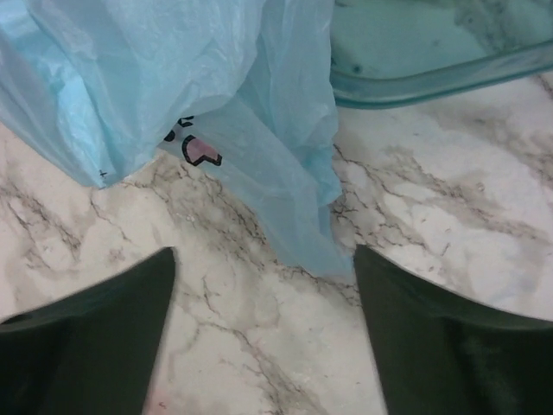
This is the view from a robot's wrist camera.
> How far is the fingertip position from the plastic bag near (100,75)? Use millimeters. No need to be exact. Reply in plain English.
The plastic bag near (100,75) is located 100mm from the end effector's fingertips.
